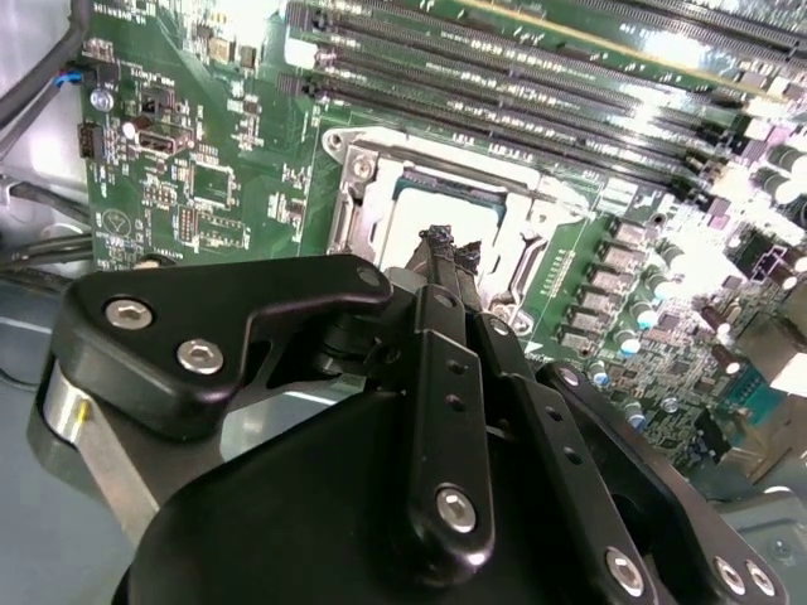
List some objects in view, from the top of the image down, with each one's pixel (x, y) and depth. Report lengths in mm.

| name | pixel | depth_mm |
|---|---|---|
| black cable | [29, 87] | 151 |
| black cable | [18, 130] | 150 |
| green computer motherboard | [628, 175] | 180 |
| black cable | [78, 212] | 224 |
| black cable | [85, 253] | 230 |
| black cable | [30, 279] | 246 |

